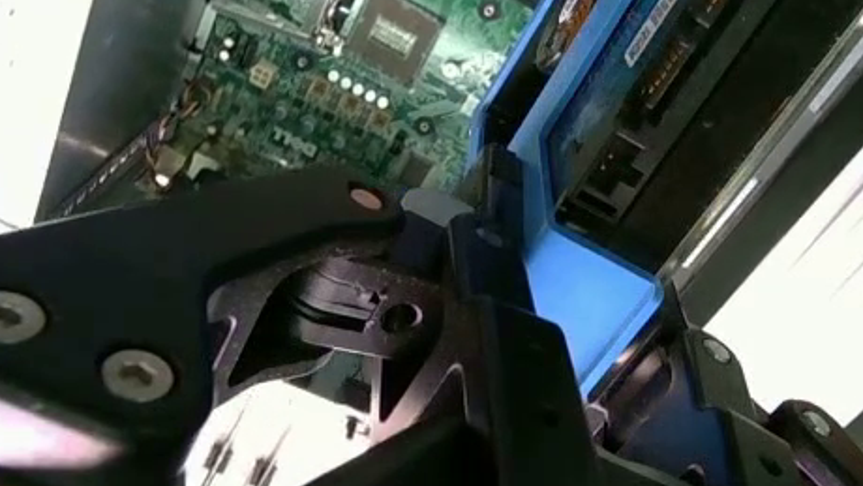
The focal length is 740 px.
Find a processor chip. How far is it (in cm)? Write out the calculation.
Position in the image: (394, 34)
Opposite edges: (359, 18), (429, 53)
Apparent size = sqrt((429 - 359)^2 + (53 - 18)^2) = 78 px
Physical size: about 4.1 cm
Distance = focal length * physical size / apparent size = 740 * 4.1 / 78 = 38.9 cm
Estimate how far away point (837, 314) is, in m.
0.517
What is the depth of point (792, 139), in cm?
26.8
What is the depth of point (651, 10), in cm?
13.1
